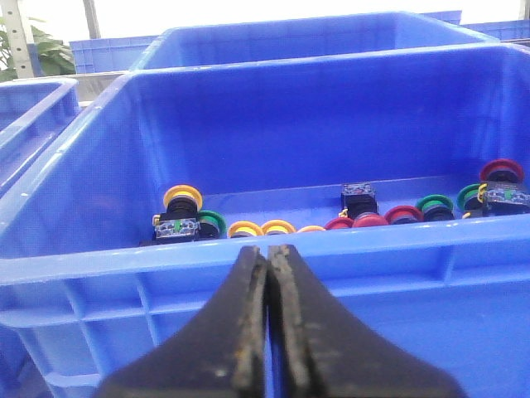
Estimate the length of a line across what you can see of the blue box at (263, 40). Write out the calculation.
Physical span ≈ 41.6 cm
Edge pixels: (146, 50), (456, 26)
Span in pixels = √((456 - 146)² + (50 - 26)²) = 311 px
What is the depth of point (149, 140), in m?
0.444
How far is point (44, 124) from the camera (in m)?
0.374
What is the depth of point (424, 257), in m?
0.174
